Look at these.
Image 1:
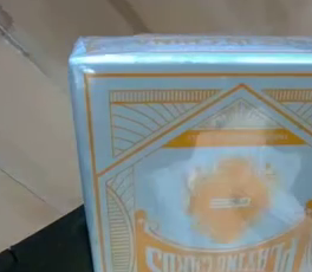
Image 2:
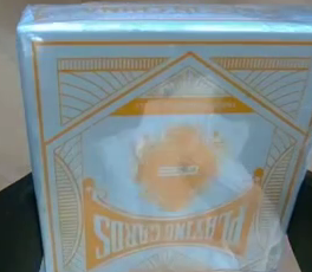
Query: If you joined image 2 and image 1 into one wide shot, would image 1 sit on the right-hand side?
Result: no
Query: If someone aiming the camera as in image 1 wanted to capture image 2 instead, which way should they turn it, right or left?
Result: right
